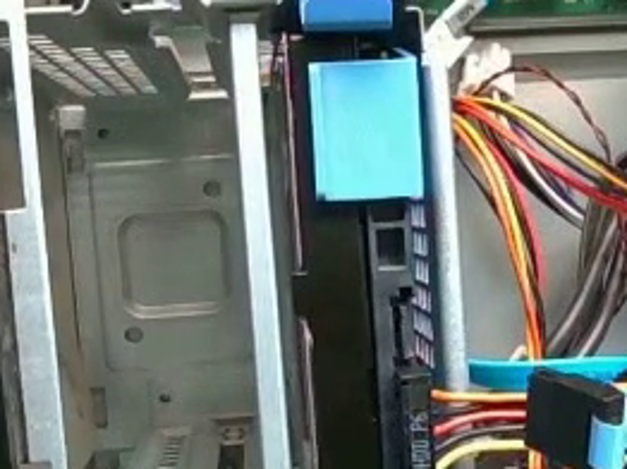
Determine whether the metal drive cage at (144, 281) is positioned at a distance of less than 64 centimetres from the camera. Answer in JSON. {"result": true}
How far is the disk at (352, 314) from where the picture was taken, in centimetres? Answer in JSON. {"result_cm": 18.4}
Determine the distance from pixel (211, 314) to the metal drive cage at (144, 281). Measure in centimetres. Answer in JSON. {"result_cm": 2.6}
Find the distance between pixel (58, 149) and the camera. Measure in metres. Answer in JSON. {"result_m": 0.325}
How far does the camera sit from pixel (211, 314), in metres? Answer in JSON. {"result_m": 0.331}
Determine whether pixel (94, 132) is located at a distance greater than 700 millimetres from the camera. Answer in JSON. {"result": false}
